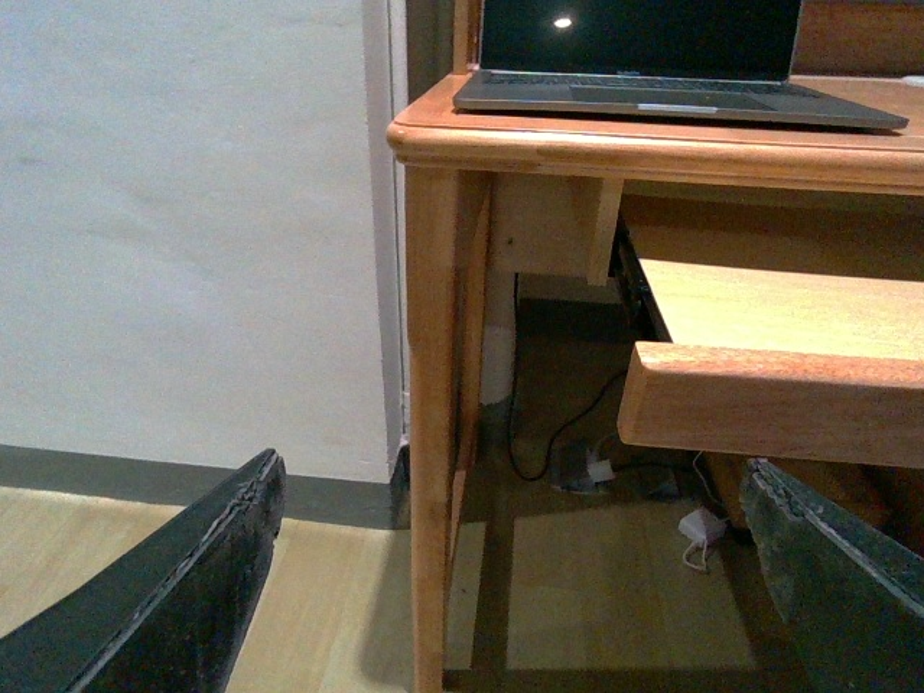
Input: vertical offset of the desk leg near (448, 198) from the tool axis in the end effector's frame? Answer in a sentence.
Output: Move the gripper 1.5 inches down.
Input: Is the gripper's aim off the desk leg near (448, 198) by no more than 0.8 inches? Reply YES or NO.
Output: NO
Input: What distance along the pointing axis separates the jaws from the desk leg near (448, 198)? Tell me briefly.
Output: Looks like 12.8 inches.
